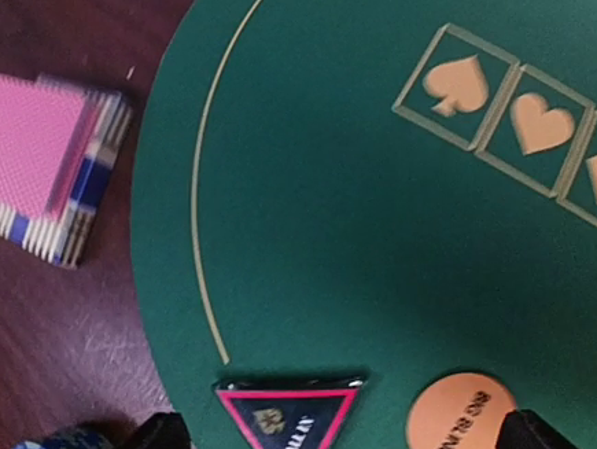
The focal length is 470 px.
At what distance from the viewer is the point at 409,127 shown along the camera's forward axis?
21.0 centimetres

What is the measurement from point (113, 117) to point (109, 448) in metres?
0.169

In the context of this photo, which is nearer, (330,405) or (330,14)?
(330,405)

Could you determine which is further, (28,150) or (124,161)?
(124,161)

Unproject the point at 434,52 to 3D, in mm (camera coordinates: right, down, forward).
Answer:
(67, -85, 213)

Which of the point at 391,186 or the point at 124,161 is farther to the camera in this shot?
the point at 124,161

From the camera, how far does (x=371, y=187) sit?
0.685 ft

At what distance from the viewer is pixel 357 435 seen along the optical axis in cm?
19.3

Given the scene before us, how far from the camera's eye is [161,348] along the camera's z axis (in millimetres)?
214

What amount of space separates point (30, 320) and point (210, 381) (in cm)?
11.4

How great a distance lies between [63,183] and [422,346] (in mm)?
184

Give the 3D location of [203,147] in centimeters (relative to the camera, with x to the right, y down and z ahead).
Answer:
(-4.7, -3.8, 22.6)

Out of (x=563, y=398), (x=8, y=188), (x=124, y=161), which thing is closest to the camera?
(x=563, y=398)

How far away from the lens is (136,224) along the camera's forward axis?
226mm

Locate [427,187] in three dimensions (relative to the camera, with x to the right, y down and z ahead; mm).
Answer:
(58, -17, 204)

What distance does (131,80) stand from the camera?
9.55 inches

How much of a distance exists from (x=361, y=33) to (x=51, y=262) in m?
0.206

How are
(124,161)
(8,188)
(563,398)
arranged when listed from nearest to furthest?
(563,398) → (8,188) → (124,161)

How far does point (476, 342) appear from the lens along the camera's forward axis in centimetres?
19.1

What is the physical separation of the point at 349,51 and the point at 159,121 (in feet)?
0.341

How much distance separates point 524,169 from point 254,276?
0.443 ft

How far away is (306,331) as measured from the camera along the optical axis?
20.4cm

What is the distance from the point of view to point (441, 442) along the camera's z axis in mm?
185
